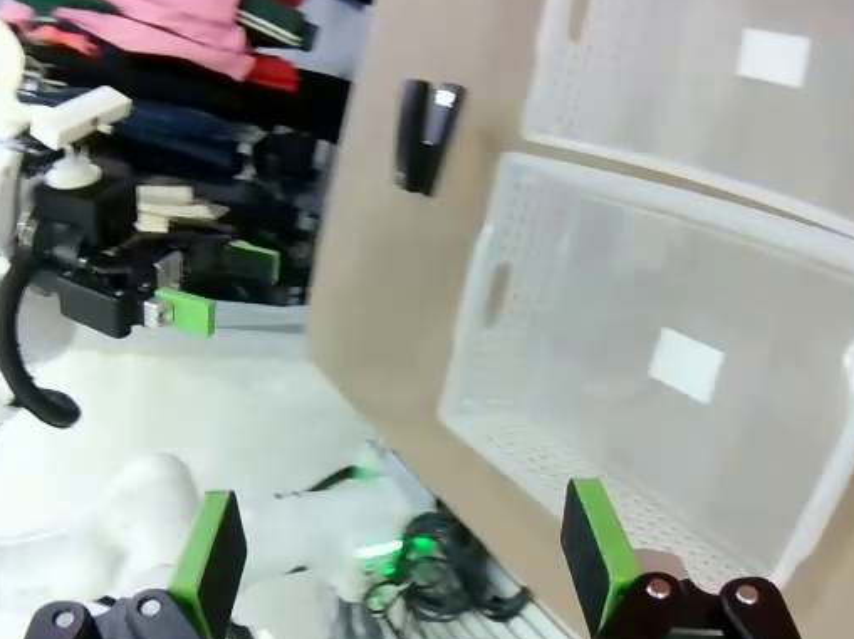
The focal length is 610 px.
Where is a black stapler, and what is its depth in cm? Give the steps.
Location: (427, 135)
Endpoints: (408, 192), (435, 84)
Apparent size = √((435 − 408)² + (192 − 84)²) = 111 px
True size ≈ 11.6 cm
Depth = focal length × true size / apparent size = 610 × 11.6 / 111 = 63.7 cm
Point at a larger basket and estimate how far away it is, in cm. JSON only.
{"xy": [527, 416], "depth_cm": 48.8}
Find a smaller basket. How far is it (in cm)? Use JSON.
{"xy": [561, 98], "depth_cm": 40.1}
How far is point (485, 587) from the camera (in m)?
0.71
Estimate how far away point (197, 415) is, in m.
1.90
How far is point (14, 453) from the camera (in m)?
1.62
